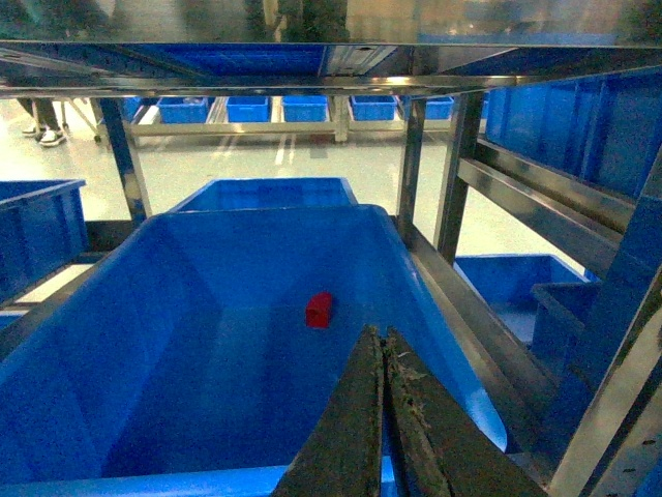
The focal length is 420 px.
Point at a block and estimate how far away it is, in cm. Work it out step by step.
Pixel: (320, 310)
Edge pixels: (305, 310), (332, 310)
Apparent size = 332 - 305 = 27 px
True size: about 4.0 cm
Depth = focal length * true size / apparent size = 420 * 4.0 / 27 = 62.2 cm
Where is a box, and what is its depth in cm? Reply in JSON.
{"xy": [124, 310], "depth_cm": 46.0}
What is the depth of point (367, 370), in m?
0.081
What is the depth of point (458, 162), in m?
0.947
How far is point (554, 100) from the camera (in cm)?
71.1
